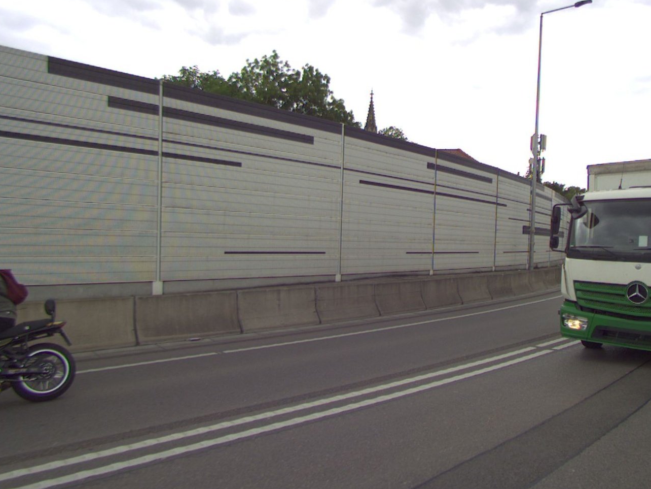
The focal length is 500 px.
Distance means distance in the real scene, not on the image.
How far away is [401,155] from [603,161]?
24.6 feet

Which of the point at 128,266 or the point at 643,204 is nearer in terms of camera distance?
the point at 643,204

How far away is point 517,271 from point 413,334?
35.8 ft

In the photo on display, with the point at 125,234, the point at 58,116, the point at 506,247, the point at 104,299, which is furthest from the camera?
the point at 506,247

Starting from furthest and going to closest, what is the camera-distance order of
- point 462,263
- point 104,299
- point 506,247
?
point 506,247 > point 462,263 > point 104,299

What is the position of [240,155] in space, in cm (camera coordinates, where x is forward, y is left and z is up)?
(1186, 195, 199)

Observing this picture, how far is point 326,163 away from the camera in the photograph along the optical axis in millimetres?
13508

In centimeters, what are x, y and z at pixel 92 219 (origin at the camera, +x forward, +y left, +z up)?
(1000, 445, 46)

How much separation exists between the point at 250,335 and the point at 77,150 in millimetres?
4662

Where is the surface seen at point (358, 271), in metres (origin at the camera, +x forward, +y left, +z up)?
(14.43, -0.97, -0.74)

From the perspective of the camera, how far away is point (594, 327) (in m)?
7.20

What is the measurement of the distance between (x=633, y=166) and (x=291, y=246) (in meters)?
7.74

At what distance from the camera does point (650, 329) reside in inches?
260

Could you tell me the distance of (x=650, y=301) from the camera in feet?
21.7

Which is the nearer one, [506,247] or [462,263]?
[462,263]

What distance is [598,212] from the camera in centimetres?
817

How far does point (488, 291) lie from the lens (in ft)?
55.5

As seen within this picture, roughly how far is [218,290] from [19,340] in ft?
15.8

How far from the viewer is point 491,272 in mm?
17359

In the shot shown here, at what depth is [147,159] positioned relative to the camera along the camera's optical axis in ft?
34.6

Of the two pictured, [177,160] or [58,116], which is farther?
[177,160]

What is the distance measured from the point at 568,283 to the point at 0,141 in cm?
972

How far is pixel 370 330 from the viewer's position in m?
10.4
